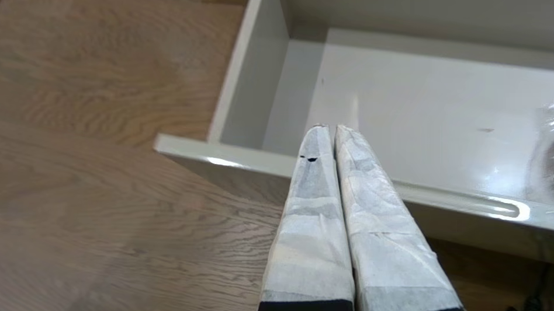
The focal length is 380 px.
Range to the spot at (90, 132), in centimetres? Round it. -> 116 cm
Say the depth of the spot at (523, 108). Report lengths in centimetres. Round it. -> 52 cm
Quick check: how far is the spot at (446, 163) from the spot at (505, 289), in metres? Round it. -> 0.46 m
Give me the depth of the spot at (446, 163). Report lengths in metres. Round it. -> 0.53 m
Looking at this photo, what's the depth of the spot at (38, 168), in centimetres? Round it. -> 117 cm
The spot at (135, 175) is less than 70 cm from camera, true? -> No
